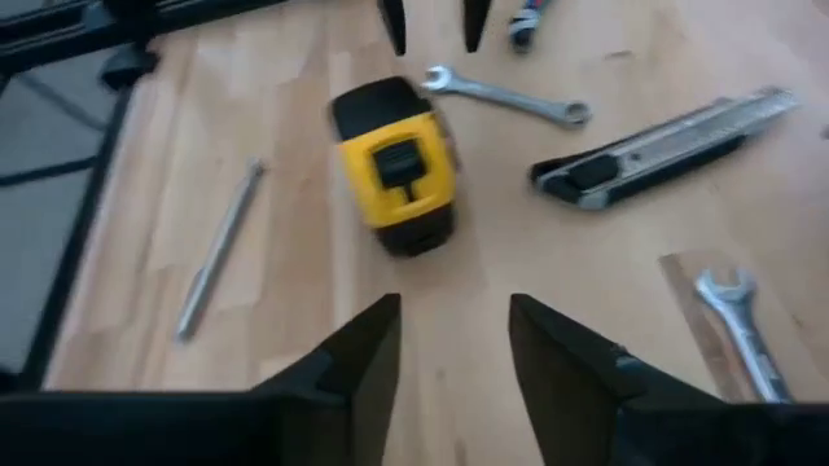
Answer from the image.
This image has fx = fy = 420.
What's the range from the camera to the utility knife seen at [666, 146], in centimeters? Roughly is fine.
23 cm
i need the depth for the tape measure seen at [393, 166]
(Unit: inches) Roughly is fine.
8 in
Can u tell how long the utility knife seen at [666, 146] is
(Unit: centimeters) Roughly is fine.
15 cm
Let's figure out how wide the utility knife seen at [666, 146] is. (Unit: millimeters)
32 mm
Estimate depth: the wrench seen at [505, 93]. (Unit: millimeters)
287 mm
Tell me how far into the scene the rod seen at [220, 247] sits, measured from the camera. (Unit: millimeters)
270 mm
